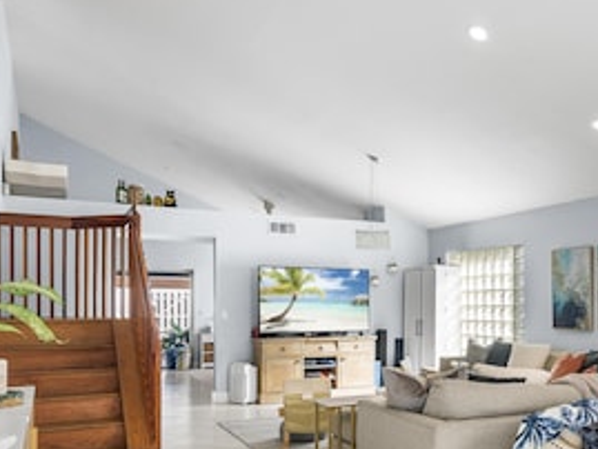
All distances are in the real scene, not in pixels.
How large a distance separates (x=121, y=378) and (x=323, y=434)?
1.82 m

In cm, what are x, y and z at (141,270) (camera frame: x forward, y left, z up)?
(618, 128, -41)

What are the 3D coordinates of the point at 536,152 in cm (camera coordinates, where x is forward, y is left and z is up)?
(702, -248, 76)

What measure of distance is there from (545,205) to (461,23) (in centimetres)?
398

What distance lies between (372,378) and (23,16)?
6223mm

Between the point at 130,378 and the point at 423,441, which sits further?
the point at 130,378

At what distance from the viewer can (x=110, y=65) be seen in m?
8.42

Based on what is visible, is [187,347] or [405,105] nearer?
[405,105]

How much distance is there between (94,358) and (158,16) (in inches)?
120

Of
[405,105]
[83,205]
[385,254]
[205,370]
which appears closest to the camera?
[405,105]

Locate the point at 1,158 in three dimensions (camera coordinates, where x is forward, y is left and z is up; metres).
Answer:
(7.32, 2.72, 0.57)

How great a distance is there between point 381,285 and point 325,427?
520 centimetres

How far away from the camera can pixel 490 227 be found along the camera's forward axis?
31.8 feet

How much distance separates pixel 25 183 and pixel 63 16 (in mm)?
1670

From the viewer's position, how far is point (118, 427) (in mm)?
5572

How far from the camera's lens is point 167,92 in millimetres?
8691

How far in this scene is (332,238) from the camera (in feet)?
34.6

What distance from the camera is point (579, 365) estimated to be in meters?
6.95

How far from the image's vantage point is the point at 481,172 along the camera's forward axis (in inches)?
317

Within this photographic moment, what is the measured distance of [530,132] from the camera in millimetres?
6635

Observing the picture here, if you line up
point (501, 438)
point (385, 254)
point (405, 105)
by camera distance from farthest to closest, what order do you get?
point (385, 254), point (405, 105), point (501, 438)

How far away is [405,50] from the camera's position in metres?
5.88

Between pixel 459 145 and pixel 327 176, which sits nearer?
pixel 459 145
